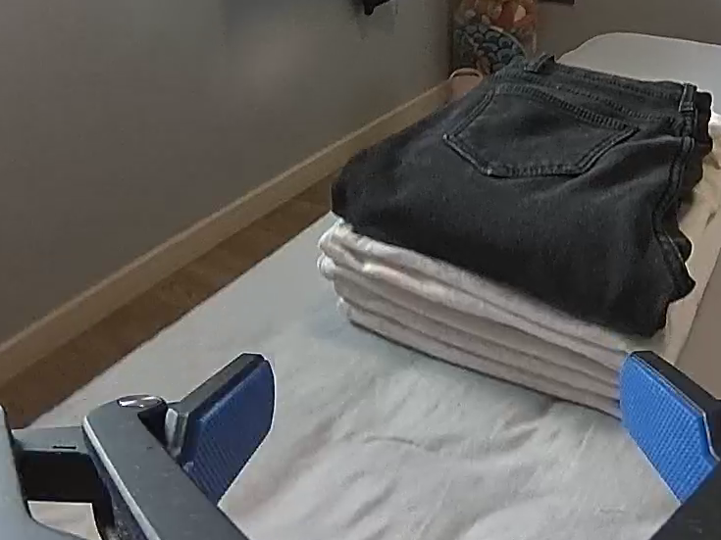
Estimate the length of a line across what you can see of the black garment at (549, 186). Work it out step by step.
Actual span ≈ 23.5 cm
Endpoints: (367, 150), (679, 212)
Span in the image = √((679 - 367)² + (212 - 150)²) = 318 px
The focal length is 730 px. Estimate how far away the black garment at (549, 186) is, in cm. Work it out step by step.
Depth = focal length × actual span / span in the image = 730 × 23.5 / 318 = 53.9 cm
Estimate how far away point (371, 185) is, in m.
0.519
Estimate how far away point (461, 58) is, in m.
2.242
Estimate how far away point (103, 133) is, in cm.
129.4
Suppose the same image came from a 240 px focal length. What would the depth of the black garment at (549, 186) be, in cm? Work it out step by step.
Depth = focal length × actual span / span in the image = 240 × 23.5 / 318 = 17.7 cm
